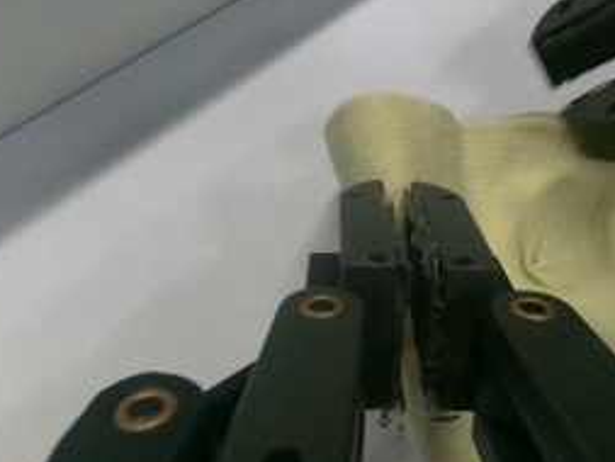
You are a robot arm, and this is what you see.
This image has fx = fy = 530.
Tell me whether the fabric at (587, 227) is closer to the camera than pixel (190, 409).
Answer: No.
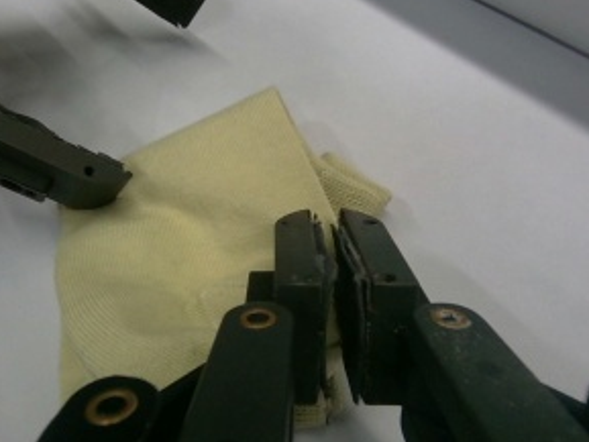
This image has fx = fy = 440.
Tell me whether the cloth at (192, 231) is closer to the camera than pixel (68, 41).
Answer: Yes.
